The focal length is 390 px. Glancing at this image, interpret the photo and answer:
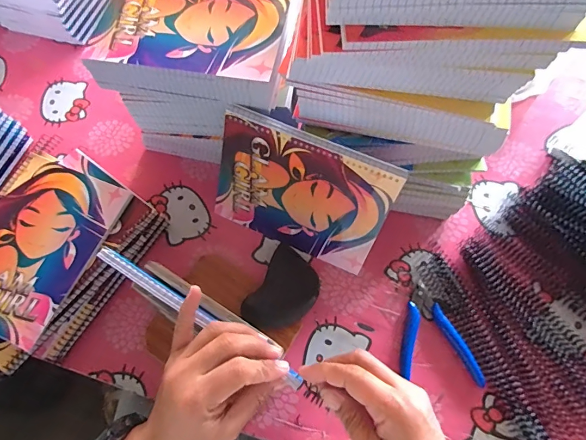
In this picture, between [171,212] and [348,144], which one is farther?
[171,212]

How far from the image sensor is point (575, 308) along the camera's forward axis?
0.476m

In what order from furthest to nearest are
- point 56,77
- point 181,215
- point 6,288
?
point 56,77 → point 181,215 → point 6,288

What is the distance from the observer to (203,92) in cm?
41.1

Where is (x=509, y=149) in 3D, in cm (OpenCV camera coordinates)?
(29.7, -9.7, 57.0)

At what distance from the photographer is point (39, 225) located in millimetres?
433

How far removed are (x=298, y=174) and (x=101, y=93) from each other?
0.359 m

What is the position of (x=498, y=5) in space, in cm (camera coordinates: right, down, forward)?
(15.6, -16.4, 31.6)

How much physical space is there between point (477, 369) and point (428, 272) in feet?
0.373

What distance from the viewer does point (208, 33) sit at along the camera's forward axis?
1.327 ft

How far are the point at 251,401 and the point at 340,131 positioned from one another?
27.9 cm

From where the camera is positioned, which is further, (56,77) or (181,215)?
(56,77)

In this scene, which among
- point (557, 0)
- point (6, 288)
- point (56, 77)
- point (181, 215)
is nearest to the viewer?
point (557, 0)

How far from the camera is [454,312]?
0.463 m

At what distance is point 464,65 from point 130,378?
45.4 cm

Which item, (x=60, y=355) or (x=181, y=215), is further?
(x=181, y=215)

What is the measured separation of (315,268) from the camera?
1.585 ft

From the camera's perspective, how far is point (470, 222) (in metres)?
0.522

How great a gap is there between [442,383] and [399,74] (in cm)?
32.4

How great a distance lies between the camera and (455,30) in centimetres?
32.5

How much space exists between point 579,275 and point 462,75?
294 millimetres

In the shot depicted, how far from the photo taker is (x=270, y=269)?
466mm

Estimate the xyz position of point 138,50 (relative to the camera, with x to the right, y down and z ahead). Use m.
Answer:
(-0.160, -0.175, 0.394)
